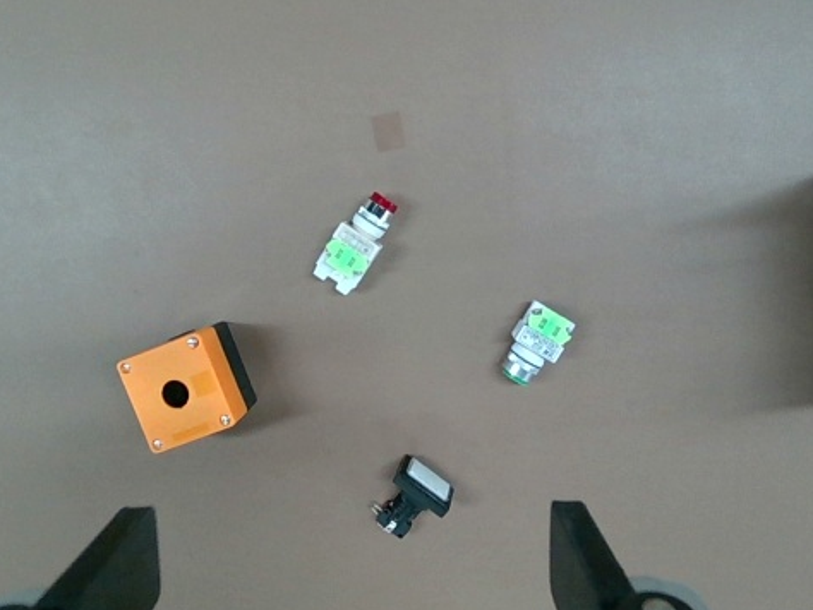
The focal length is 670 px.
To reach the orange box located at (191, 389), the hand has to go left.
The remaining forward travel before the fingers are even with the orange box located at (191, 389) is thirty-three centimetres.
